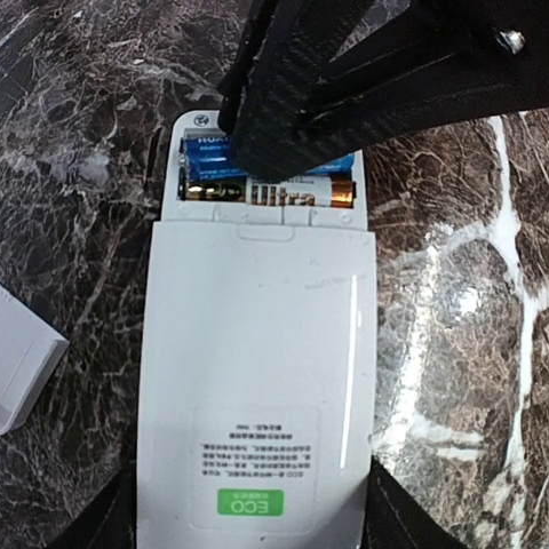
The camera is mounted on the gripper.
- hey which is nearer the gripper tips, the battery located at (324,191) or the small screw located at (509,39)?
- Closer one's the battery.
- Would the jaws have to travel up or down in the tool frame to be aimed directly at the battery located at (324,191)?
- It's up in the gripper's frame.
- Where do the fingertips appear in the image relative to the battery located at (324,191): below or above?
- In the image, the fingertips are below the battery located at (324,191).
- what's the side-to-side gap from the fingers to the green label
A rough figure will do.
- For the green label: 3 mm left.
